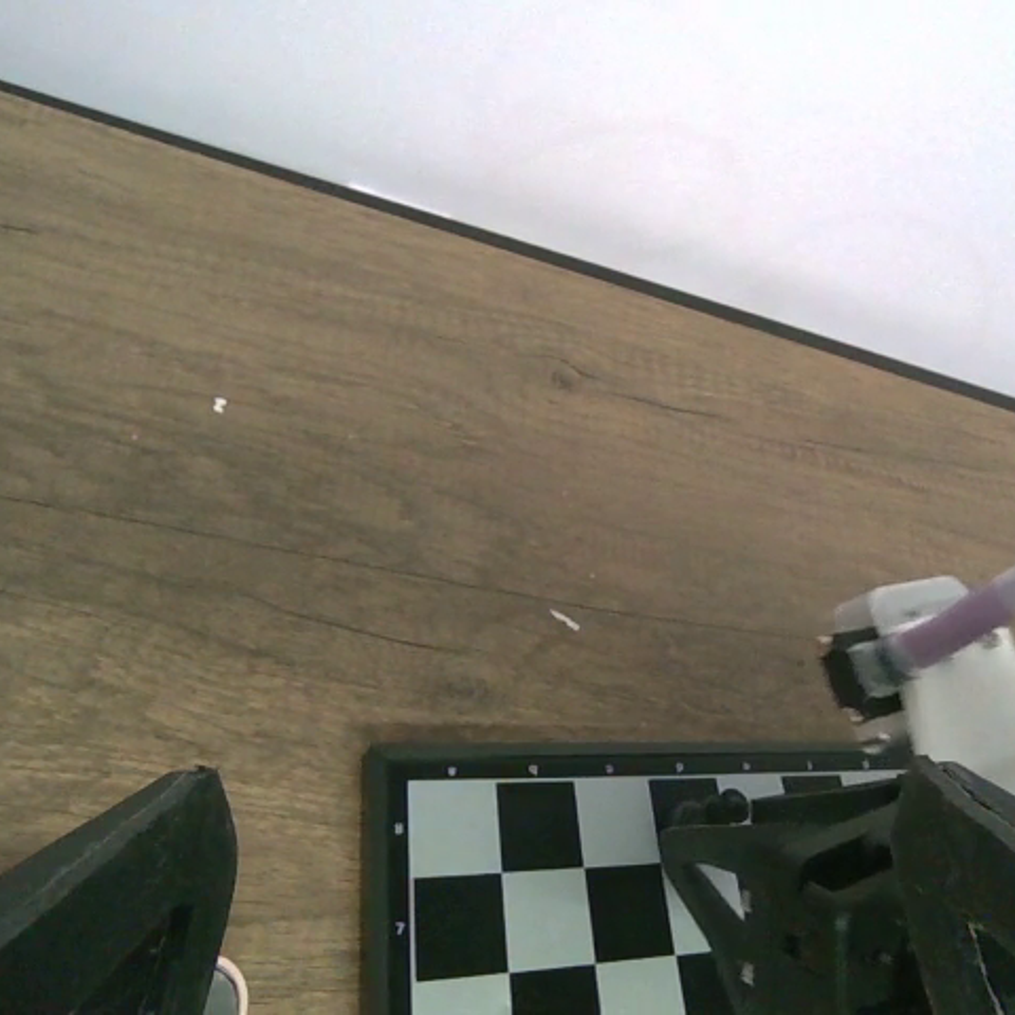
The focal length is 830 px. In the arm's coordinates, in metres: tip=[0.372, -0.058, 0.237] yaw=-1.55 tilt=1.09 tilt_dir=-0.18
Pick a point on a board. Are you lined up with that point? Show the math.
Board: pixel (521, 897)
Going straight down, the gripper lands at: (323, 995)
Offset right in the image ≈ 0.062 m
Offset up in the image ≈ 0.031 m
Image right, in the arm's axes = (cos(yaw), sin(yaw)) = (cos(-1.55), sin(-1.55)) = (0.021, -1.000)
Image up, in the arm's axes = (-sin(yaw), cos(yaw)) = (1.000, 0.021)
Move = offset right × image right + offset up × image up = 0.062 × (0.021, -1.000) + 0.031 × (1.000, 0.021) = (0.032, -0.061) m
Target = tip + move = (0.372, -0.058) + (0.032, -0.061) = (0.404, -0.119) m
Distance to move = √(0.032² + (-0.061)²) = 0.069 m
Lined up (within 0.02 m)? 0.069 ≥ 0.02, so no
